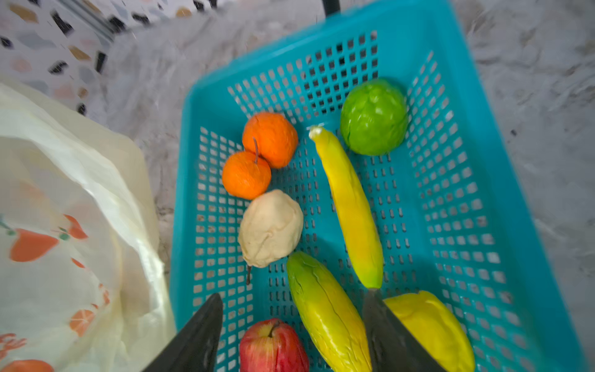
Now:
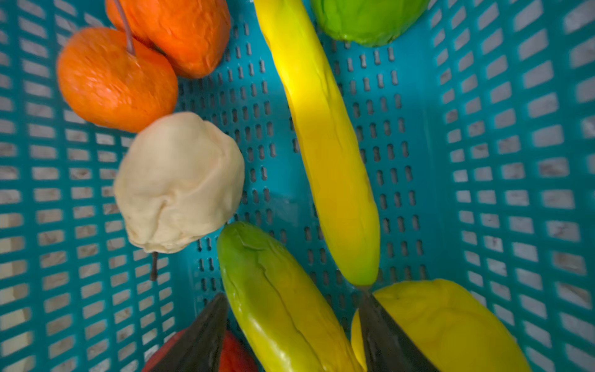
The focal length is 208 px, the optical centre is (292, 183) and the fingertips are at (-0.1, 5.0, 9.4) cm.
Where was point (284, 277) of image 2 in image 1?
[328, 283]
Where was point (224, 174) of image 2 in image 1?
[296, 222]
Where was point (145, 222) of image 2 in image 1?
[256, 246]
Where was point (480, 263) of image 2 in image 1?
[447, 283]
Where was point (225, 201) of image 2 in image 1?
[294, 238]
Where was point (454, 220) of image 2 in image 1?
[431, 256]
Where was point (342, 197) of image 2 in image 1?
[360, 238]
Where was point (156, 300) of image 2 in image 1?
[245, 300]
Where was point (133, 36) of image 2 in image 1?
[258, 155]
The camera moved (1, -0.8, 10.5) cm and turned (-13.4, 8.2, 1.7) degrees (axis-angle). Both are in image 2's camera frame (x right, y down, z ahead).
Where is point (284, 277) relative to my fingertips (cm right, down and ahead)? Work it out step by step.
In image 1: (328, 283)
Lens distortion: small, but non-square pixels can throw off triangulation
Depth ≈ 11.2 cm
Right of the camera ≈ -0.4 cm
Down from the camera ≈ 4.7 cm
From the fingertips = (right, down, depth) - fingertips = (-0.4, 4.7, 11.2) - (-0.1, 5.0, 9.4) = (-0.3, -0.3, 1.8) cm
Between the fingers? no
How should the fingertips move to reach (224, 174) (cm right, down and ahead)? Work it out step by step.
In image 1: (296, 222)
Lens distortion: small
Corrected for the turn = (296, 222) rotated by (13.4, -8.2, -1.7) degrees = (267, 173)
Parallax in x = 267 - 224 = 43 px
Pixels from centre = 267 - 292 = -25 px
Depth = (focal length × move right - pixels from centre × move ahead) / parallax = (208 × 1 - (-25) × 10.5) / 43 = (208 - (-262.5)) / 43 = 470.5 / 43 = 10.9 cm
Right of the camera = (x - centre x) × depth / focal length = (224 - 292) × 10.9 / 208 = -3.6 cm
Down from the camera = (y - centre y) × depth / focal length = (174 - 183) × 10.9 / 208 = -0.5 cm
From the fingertips = (right, down, depth) - fingertips = (-3.6, -0.5, 10.9) - (-0.1, 5.0, 9.4) = (-3.5, -5.5, 1.5) cm
Between the fingers? no
